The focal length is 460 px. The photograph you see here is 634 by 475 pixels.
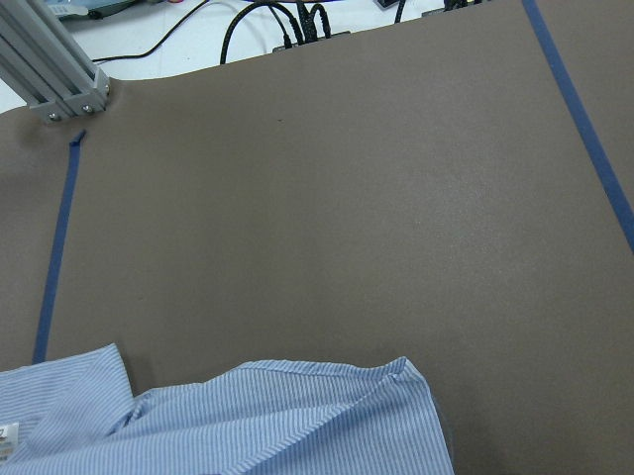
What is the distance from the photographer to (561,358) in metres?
0.255

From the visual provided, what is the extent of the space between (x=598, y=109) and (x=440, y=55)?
124 mm

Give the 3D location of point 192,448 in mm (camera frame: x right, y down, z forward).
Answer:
(-73, 123, 265)

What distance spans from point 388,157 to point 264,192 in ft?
0.315

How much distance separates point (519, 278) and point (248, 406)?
181mm

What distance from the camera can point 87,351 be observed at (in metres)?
0.314

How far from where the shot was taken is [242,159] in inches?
14.27

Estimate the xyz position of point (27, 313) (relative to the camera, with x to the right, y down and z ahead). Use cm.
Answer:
(-21.5, 5.7, 33.7)

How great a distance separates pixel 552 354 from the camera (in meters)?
0.257

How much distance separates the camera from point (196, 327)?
0.306 m

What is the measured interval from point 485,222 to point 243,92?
0.230 metres

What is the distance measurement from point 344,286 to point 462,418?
10.3 centimetres

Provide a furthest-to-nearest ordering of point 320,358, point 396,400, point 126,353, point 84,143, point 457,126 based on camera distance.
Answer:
point 84,143
point 457,126
point 126,353
point 320,358
point 396,400

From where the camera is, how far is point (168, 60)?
1.963 ft

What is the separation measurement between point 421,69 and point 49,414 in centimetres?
36.5

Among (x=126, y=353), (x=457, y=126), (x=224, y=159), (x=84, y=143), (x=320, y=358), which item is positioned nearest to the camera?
(x=320, y=358)

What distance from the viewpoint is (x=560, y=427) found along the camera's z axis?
9.45 inches

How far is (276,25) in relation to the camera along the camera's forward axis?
0.585 metres

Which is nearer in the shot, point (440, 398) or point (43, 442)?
point (440, 398)

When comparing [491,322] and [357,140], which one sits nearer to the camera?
[491,322]

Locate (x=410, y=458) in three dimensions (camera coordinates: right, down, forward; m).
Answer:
(0.048, 0.116, 0.239)

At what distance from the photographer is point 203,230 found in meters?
0.339
